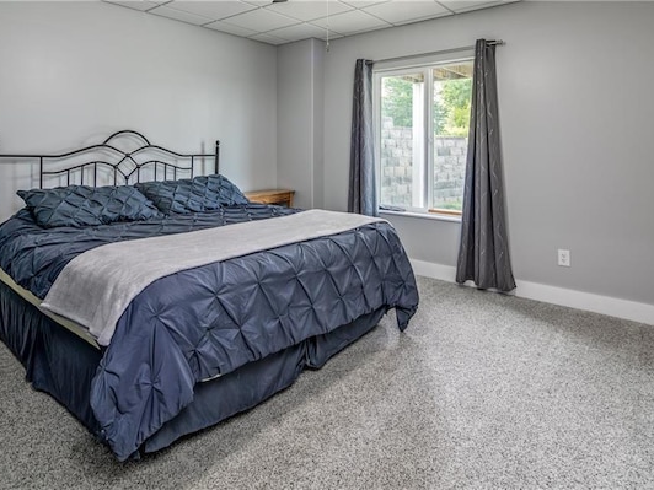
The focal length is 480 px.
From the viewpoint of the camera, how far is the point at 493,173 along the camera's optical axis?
3.90m

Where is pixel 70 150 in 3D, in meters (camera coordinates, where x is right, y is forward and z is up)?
(-1.90, 3.45, 0.70)

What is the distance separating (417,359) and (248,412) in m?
1.07

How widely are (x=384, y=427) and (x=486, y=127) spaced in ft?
8.96

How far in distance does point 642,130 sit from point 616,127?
0.51 feet

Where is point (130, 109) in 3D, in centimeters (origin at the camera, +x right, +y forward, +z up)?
(-160, 382, 110)

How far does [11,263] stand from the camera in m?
2.45

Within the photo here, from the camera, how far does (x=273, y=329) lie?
2.17 meters

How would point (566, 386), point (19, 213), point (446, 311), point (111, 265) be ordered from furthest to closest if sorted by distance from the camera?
point (446, 311) → point (19, 213) → point (566, 386) → point (111, 265)

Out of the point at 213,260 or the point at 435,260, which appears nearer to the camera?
the point at 213,260

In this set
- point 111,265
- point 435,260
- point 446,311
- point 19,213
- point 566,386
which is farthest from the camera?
point 435,260

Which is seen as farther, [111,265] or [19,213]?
[19,213]

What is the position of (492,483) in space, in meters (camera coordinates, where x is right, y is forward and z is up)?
(0.59, 1.74, -0.86)

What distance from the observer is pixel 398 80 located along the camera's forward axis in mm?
4653

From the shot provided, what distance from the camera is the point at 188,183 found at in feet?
12.3

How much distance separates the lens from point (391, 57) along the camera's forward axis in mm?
4508

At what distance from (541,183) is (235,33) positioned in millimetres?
3100

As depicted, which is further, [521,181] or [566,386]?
[521,181]

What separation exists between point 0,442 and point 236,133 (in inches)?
138

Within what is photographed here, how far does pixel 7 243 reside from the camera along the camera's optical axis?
2619mm

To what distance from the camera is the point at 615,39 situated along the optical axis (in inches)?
131

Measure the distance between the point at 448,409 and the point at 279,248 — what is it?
1104 mm

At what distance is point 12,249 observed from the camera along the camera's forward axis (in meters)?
2.50
